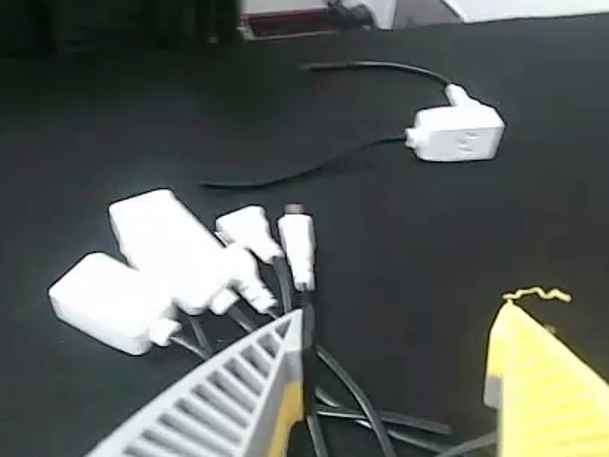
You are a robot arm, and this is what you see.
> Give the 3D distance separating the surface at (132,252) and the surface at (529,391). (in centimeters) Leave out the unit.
24.4
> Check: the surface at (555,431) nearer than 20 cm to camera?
yep
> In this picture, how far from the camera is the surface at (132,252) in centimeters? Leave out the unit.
31.8
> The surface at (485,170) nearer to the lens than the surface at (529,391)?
nope
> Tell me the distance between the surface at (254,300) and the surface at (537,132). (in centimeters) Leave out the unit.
22.7
